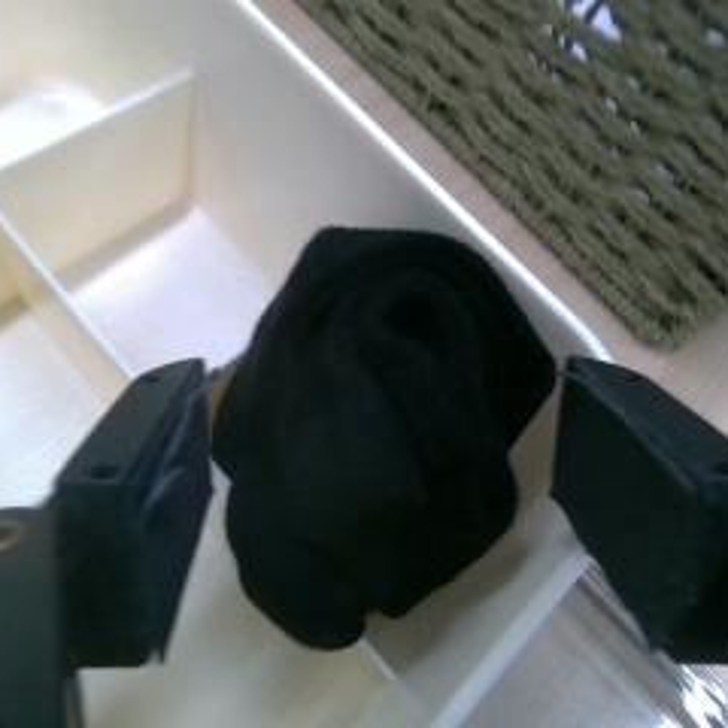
1. What distance is the black cloth from the camera at?
approx. 10.9 cm
2. dist the cream divided box at <10, 189> to the black cloth at <389, 386>?
approx. 9.5 cm
3. Is the black cloth's width under 2 cm? Return a boolean.
false
